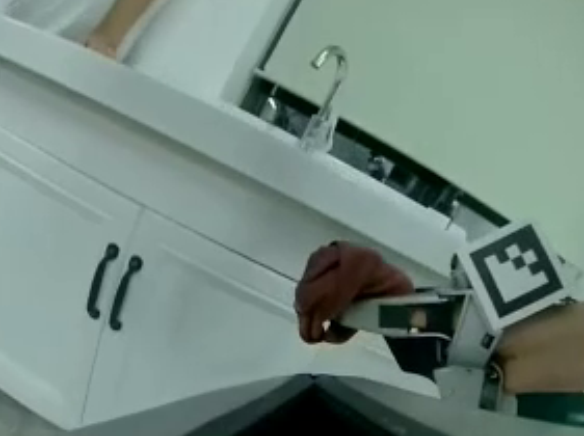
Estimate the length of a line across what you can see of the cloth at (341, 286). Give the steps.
Real size ~ 9.2 cm
Endpoints: (298, 319), (381, 257)
Size in the image = sqrt((381 - 298)**2 + (319 - 257)**2) = 104 px
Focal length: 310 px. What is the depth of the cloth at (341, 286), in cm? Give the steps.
Depth = focal length * real size / size in the image = 310 * 9.2 / 104 = 27.4 cm
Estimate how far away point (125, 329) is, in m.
0.401
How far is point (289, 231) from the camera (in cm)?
37.1
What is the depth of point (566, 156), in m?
0.974
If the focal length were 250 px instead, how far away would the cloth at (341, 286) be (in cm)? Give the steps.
Depth = focal length * real size / size in the image = 250 * 9.2 / 104 = 22.1 cm
